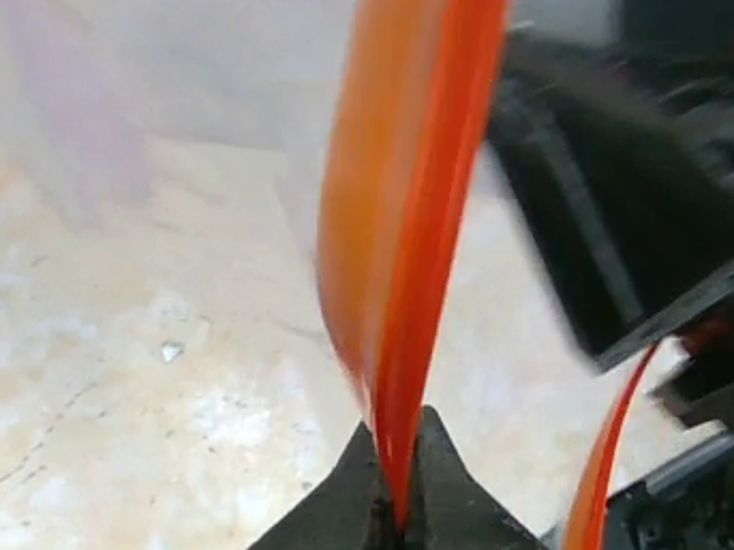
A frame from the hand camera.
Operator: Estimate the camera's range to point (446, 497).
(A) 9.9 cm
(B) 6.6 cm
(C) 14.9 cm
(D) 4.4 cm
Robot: A
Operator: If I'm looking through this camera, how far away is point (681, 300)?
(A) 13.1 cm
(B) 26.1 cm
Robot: A
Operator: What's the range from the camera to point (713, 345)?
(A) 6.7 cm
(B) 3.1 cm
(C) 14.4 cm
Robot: C
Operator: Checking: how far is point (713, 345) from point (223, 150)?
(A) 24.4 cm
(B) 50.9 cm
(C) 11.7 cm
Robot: A
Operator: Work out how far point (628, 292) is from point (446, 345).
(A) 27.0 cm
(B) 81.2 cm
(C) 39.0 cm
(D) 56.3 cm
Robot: A
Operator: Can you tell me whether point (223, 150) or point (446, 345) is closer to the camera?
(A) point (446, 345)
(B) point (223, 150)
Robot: B
